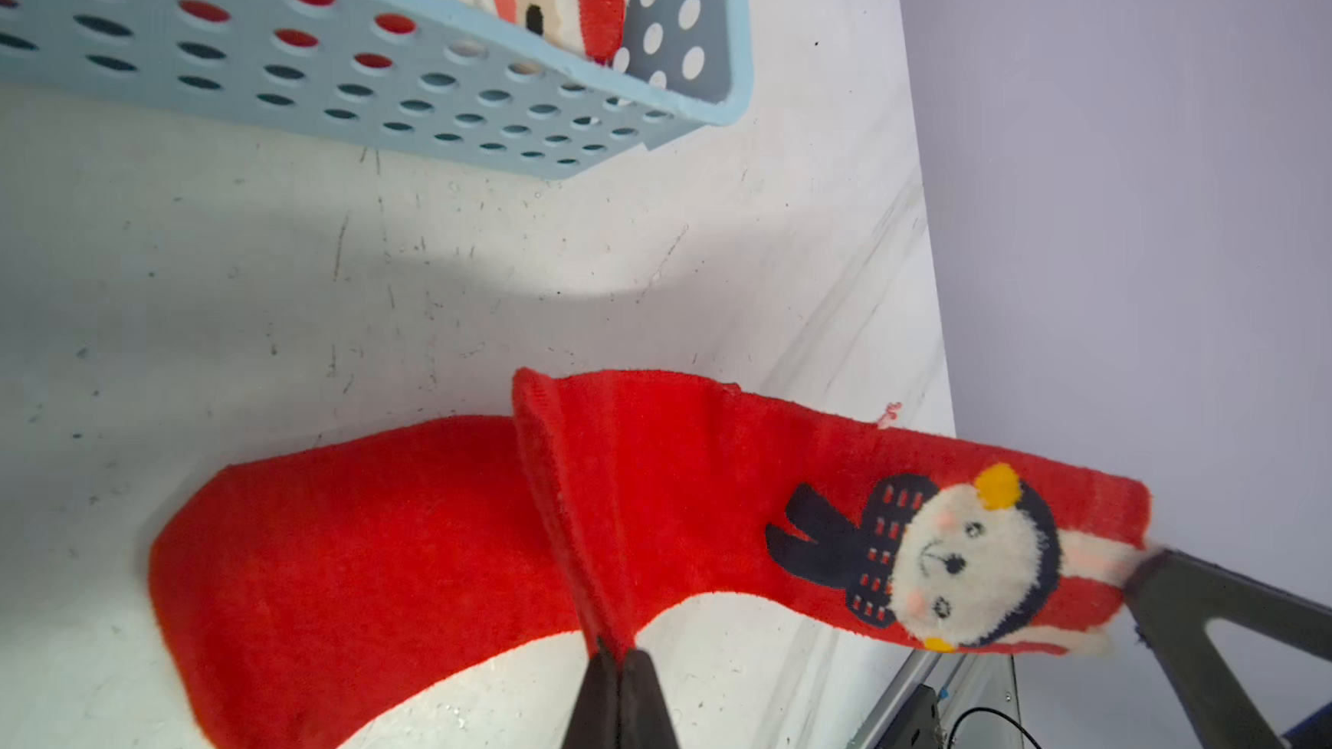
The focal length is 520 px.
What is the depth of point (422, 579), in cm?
16.3
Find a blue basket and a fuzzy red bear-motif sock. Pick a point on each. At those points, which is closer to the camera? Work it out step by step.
Blue basket: at (82, 14), depth ≈ 9.3 cm
Fuzzy red bear-motif sock: at (358, 566), depth ≈ 15.2 cm
Compare the depths: 9.3 < 15.2
Answer: blue basket
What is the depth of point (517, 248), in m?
0.20
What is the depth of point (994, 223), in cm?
47.7
